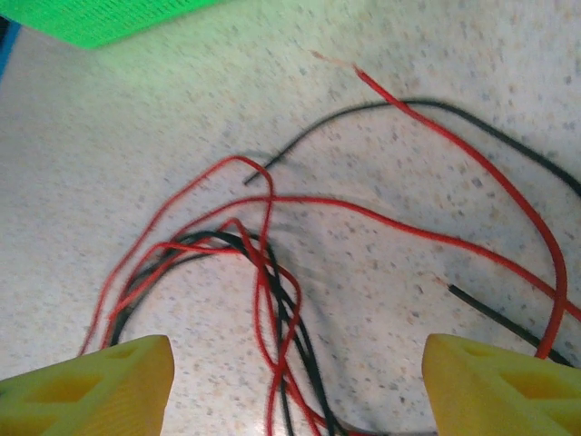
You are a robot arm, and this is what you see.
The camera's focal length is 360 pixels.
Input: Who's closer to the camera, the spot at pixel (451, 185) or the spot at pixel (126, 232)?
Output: the spot at pixel (451, 185)
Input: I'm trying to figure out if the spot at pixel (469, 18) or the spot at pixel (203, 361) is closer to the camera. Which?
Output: the spot at pixel (469, 18)
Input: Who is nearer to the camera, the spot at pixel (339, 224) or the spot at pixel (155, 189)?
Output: the spot at pixel (339, 224)
